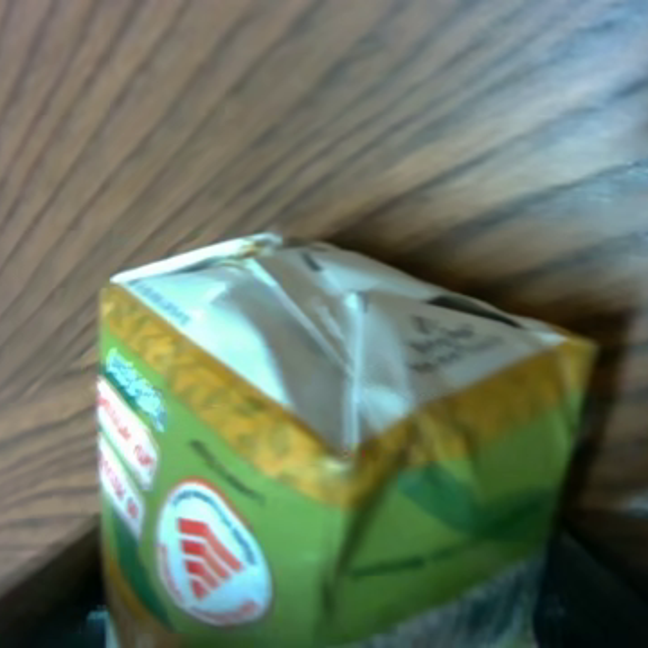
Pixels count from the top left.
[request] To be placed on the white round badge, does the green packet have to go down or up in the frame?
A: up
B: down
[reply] B
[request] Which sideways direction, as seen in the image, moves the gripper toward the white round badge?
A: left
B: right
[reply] A
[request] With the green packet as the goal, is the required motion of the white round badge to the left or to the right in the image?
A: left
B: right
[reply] B
